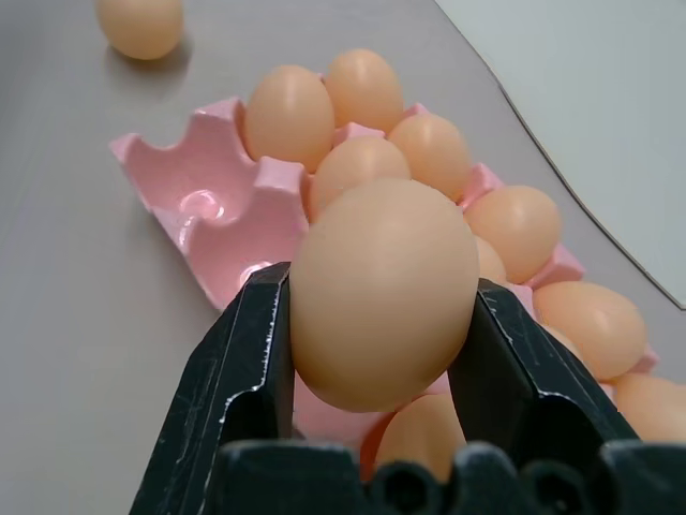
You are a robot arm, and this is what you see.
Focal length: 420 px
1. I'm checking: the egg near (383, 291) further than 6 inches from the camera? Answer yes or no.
No.
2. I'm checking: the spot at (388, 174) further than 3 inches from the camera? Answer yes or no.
Yes.
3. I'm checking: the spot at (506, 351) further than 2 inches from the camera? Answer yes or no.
Yes.
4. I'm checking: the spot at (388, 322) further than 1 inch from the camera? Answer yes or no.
Yes.
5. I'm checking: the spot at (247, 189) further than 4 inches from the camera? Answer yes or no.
Yes.
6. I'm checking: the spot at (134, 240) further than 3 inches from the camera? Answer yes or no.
Yes.
